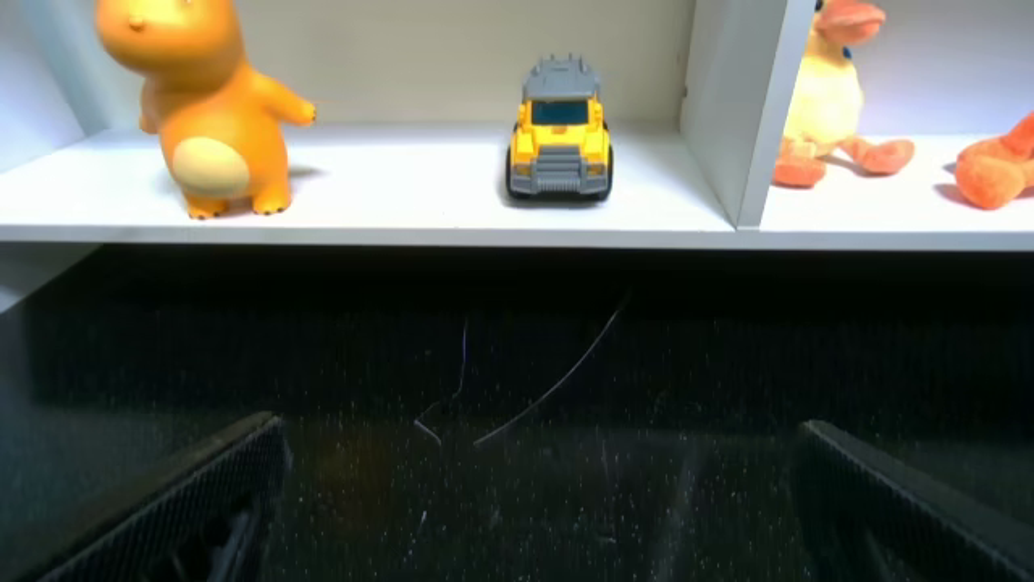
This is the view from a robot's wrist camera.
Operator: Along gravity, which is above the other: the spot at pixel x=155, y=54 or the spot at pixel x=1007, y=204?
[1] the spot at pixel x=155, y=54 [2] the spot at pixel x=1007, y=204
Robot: 1
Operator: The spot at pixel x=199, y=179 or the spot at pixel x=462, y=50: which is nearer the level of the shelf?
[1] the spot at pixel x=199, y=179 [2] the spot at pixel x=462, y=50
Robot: 1
